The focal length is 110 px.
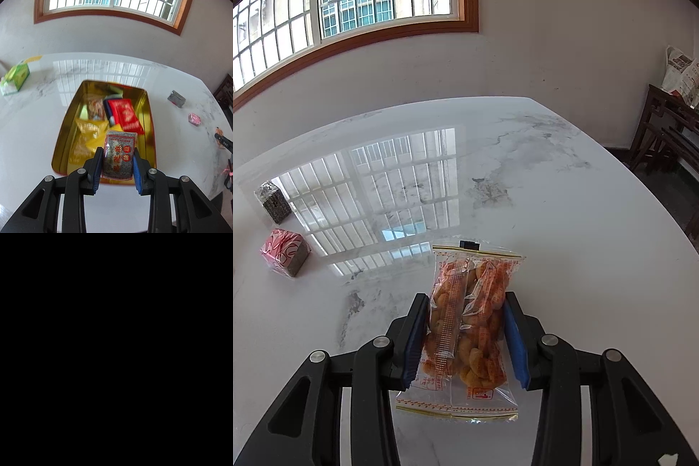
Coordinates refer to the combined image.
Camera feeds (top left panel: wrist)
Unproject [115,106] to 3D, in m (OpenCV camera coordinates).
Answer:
(-0.001, -0.023, 0.255)

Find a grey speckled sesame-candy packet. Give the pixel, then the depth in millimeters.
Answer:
(119, 155), 105 millimeters

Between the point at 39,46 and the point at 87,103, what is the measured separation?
1157 millimetres

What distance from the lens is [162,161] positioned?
0.221 meters

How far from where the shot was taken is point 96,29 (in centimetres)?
78.8

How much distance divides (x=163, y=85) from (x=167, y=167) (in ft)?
1.089

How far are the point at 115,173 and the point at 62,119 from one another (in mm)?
205

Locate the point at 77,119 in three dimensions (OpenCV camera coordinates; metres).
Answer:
(-0.082, 0.006, 0.221)

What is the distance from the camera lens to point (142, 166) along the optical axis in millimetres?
81

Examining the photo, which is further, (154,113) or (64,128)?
(154,113)

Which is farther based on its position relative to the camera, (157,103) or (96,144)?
(157,103)

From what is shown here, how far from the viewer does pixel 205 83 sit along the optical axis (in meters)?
1.358

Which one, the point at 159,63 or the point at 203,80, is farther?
the point at 203,80

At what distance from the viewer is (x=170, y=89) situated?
1.348 feet

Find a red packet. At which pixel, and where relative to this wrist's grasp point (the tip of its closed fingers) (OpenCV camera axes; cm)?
[126, 114], offset (2.3, -4.4, 11.4)

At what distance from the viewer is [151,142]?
0.202m

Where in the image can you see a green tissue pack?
[15, 80]

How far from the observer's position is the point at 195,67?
1.140m

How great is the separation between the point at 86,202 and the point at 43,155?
0.430 ft

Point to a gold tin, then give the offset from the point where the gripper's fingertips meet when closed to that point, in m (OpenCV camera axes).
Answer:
(149, 114), offset (0.074, -0.044, 0.110)

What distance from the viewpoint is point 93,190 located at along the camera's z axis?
0.060 meters
